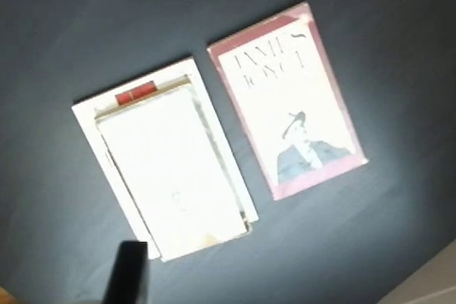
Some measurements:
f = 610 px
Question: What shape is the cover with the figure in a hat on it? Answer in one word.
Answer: Rectangular

Question: how long the single book located at (284, 100) in real life
No need to be exact.
Answer: 184 mm.

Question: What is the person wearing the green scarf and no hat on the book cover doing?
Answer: The person pictured on the cover is actually wearing a dark hat, and no green scarf is visible.

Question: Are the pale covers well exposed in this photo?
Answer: No, they are overexposed, so much of their detail is washed out to white.

